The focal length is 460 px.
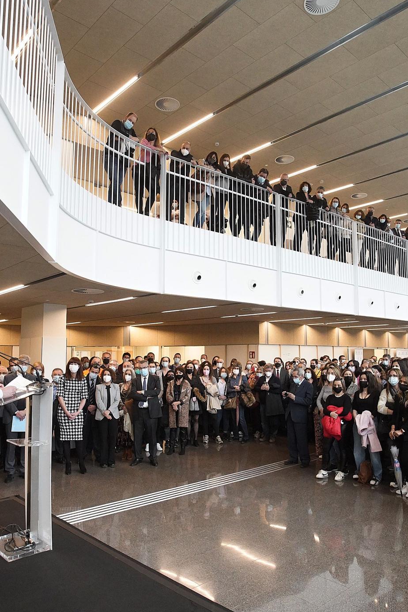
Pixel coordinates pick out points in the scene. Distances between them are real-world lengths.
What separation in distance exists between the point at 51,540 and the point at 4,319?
1094cm

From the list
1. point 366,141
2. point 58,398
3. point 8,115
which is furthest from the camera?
point 366,141

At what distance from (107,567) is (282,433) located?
26.6 feet

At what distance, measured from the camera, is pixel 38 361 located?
906 cm

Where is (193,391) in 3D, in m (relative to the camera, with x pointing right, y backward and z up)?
(-0.22, -9.24, -1.73)

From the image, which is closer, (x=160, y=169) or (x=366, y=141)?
(x=160, y=169)

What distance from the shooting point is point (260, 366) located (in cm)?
1063

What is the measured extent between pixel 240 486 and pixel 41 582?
3730 millimetres

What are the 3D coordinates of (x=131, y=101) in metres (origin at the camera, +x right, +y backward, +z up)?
(-1.63, -10.54, 4.60)

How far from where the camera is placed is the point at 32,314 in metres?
9.85

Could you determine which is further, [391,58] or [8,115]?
[391,58]

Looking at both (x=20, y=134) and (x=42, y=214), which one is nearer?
(x=20, y=134)

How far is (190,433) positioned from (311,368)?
3508 millimetres

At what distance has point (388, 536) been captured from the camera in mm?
4637

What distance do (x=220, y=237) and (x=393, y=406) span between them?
4.73 m

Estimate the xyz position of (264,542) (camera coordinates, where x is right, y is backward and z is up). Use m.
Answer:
(0.60, -4.50, -2.33)

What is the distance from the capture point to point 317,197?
12579mm

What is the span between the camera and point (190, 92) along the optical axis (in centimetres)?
1015

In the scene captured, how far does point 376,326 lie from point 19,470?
14451 millimetres

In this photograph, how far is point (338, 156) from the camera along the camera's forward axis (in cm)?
1325

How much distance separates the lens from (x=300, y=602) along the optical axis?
11.1ft

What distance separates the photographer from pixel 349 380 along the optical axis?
8.22 meters

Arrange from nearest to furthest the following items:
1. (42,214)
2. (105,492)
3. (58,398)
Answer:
(42,214), (105,492), (58,398)
